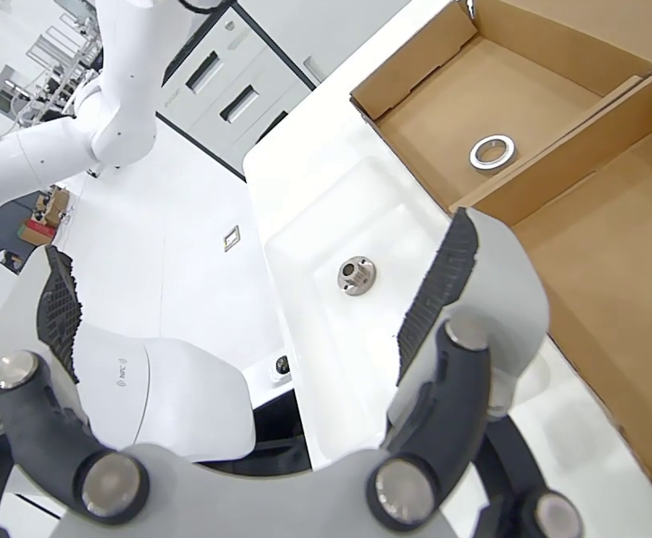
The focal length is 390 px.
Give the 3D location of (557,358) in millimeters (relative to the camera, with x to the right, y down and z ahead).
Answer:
(200, 78, 379)

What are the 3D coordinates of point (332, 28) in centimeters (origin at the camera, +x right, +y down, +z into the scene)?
(1.0, -63.4, 96.5)

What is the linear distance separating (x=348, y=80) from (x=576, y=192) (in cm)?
51.1

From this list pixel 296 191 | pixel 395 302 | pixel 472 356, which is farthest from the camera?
pixel 296 191

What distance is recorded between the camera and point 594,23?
0.428 m

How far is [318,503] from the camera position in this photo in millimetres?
59

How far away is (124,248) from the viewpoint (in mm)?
3309

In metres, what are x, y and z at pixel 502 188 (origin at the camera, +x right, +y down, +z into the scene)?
(0.170, -0.080, 0.406)

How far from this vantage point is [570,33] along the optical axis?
435 millimetres

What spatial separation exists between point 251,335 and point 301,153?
1195mm

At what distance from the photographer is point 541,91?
495 millimetres

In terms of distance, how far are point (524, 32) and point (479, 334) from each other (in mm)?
574

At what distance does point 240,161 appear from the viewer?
1150 millimetres

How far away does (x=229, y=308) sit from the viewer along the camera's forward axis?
1.994m

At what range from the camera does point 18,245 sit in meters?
4.275

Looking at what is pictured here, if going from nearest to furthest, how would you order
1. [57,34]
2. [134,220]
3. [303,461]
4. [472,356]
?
[472,356] < [303,461] < [134,220] < [57,34]

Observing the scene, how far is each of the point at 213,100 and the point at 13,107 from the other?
519.6 cm

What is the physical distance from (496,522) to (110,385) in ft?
1.586

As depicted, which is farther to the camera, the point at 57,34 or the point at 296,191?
the point at 57,34

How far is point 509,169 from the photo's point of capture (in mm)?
406

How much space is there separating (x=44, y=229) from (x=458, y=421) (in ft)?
18.704

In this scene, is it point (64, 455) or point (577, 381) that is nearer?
point (64, 455)

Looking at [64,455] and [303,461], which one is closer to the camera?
[64,455]
